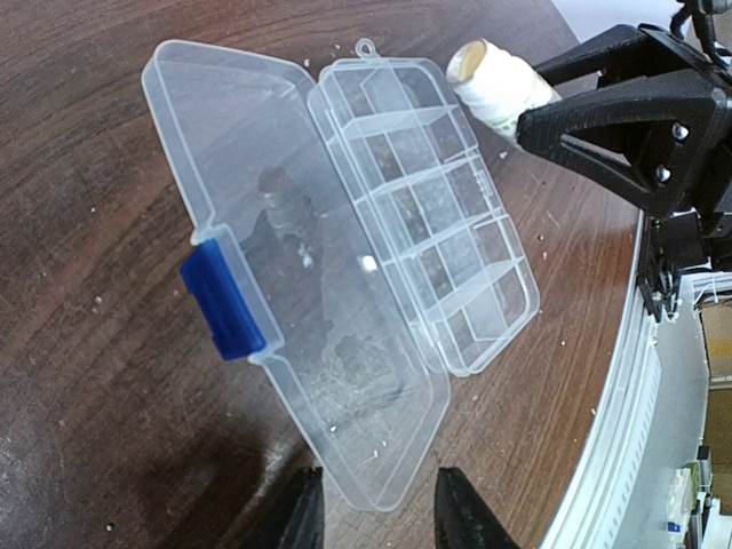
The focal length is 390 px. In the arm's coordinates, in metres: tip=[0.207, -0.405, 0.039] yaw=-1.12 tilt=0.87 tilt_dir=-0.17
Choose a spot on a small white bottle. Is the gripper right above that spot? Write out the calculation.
Small white bottle: pixel (499, 86)
Spot straight below the gripper: (328, 465)
Error right in the image ≈ 0.030 m
Error up in the image ≈ 0.124 m
Image right, in the arm's axes = (cos(yaw), sin(yaw)) = (cos(-1.12), sin(-1.12)) = (0.436, -0.900)
Image up, in the arm's axes = (-sin(yaw), cos(yaw)) = (0.900, 0.436)
Move = error right × image right + error up × image up = 0.030 × (0.436, -0.900) + 0.124 × (0.900, 0.436) = (0.125, 0.027) m
Goal = tip + move = (0.207, -0.405) + (0.125, 0.027) = (0.332, -0.378) m
Distance to move = √(0.125² + 0.027²) = 0.128 m
Lined up (within 0.02 m)? 0.128 ≥ 0.02, so no
